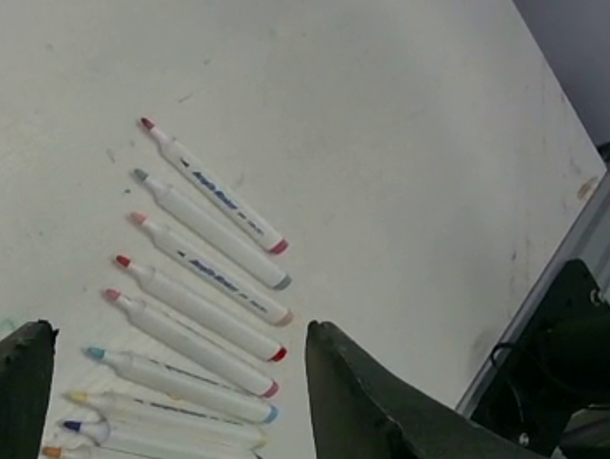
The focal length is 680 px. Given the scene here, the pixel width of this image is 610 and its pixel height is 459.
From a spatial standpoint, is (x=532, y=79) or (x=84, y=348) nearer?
(x=84, y=348)

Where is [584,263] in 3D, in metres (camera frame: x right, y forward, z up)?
(0.245, 0.629, -0.030)

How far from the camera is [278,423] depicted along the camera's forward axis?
0.385 meters

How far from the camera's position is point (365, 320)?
0.446 meters

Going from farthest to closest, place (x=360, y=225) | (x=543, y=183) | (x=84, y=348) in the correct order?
(x=543, y=183) > (x=360, y=225) > (x=84, y=348)

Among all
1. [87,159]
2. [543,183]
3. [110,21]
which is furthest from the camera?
[543,183]

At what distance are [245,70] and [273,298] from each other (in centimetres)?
14.4

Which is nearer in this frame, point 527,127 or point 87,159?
point 87,159

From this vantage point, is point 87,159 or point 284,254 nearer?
point 87,159

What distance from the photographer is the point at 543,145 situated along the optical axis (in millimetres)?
640

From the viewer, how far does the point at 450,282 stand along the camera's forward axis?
51.1 centimetres

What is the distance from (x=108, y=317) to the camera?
331mm

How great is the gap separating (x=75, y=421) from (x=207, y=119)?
0.186 m

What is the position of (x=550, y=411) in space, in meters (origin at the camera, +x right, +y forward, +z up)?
(0.178, 0.522, -0.133)

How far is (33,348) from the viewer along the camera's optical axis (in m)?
0.125

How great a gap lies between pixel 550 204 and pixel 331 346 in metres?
0.543

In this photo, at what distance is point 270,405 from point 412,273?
0.512 ft

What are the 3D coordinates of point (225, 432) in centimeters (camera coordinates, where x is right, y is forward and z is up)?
(-4.3, 35.7, -10.7)

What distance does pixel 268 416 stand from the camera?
1.235 feet

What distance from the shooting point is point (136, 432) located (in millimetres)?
323

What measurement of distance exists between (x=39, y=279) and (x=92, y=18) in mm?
150

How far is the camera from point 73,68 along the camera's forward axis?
348 millimetres

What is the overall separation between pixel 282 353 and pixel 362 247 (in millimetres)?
103
